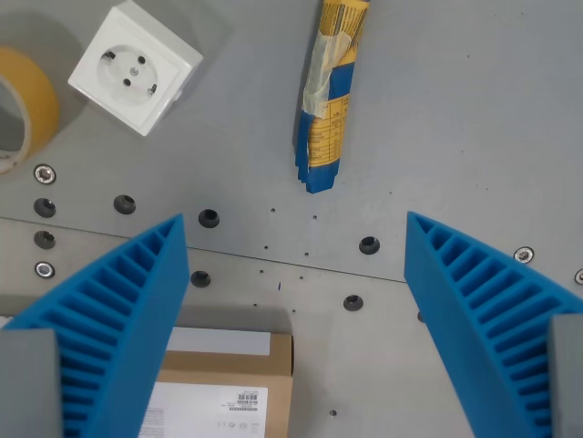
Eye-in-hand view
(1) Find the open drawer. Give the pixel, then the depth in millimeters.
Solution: I can't see the open drawer here.
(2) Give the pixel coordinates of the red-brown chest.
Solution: I can't answer that: there isn't a red-brown chest in the photo.
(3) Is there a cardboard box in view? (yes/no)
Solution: yes
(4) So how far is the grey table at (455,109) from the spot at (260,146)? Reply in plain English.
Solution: They're about 155 millimetres apart.
